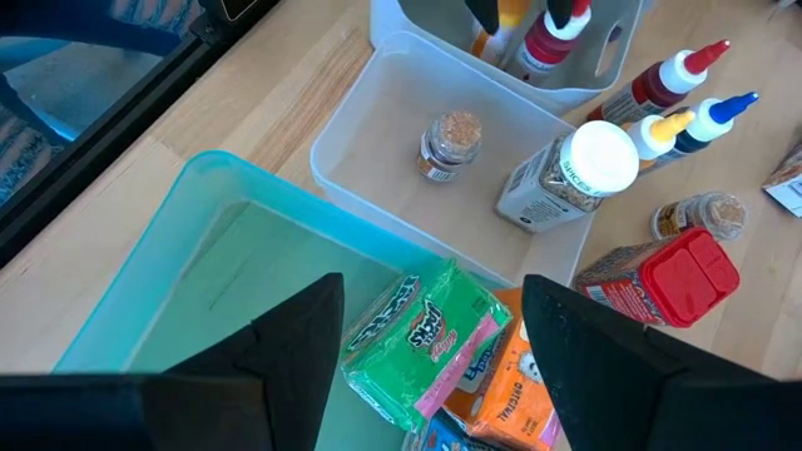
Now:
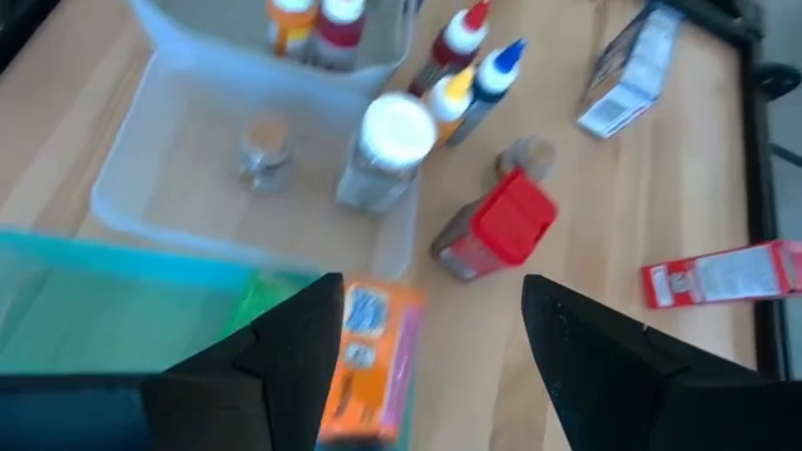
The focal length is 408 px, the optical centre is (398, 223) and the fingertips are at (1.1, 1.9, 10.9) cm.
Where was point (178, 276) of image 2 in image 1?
[348, 237]
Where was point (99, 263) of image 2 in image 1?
[289, 207]
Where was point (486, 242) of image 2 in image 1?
[653, 294]
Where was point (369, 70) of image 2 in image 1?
[569, 91]
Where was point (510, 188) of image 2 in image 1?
[691, 245]
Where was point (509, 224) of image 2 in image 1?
[684, 282]
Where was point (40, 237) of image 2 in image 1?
[254, 170]
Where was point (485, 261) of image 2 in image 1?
[645, 311]
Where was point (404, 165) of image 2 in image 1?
[596, 194]
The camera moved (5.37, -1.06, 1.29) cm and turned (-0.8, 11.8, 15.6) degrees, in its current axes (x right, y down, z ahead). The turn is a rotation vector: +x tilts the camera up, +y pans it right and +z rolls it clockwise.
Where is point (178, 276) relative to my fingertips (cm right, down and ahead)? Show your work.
Match in image 1: (348, 237)
Lens distortion: small
Corrected for the turn = (348, 237) rotated by (0.8, -11.8, -15.6) degrees = (266, 257)
Shift in x = 266 - 178 = 88 px
Pixels from centre = 266 - 398 = -132 px
Depth = (focal length * move right - pixels from centre * move ahead) / shift = (408 * 5.37 - (-132) * 1.29) / 88 = (2190.96 - (-170.28)) / 88 = 2361.24 / 88 = 26.8 cm
Right of the camera ~ -14.6 cm
Down from the camera ~ 3.5 cm
Offset = (right, down, depth) - fingertips = (-14.6, 3.5, 26.8) - (1.1, 1.9, 10.9) = (-15.7, 1.6, 15.9) cm
Between the fingers? no
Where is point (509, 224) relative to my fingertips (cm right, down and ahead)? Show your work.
Match in image 1: (684, 282)
Lens distortion: small
Corrected for the turn = (684, 282) rotated by (0.8, -11.8, -15.6) degrees = (578, 210)
Shift in x = 578 - 509 = 69 px
Pixels from centre = 578 - 398 = 180 px
Depth = (focal length * move right - pixels from centre * move ahead) / shift = (408 * 5.37 - 180 * 1.29) / 69 = (2190.96 - 232.2) / 69 = 1958.76 / 69 = 28.4 cm
Right of the camera = (x - centre x) * depth / focal length = (509 - 398) * 28.4 / 408 = 7.7 cm
Down from the camera = (y - centre y) * depth / focal length = (224 - 223) * 28.4 / 408 = 0.1 cm
Offset = (right, down, depth) - fingertips = (7.7, 0.1, 28.4) - (1.1, 1.9, 10.9) = (6.6, -1.8, 17.5) cm
Between the fingers? no
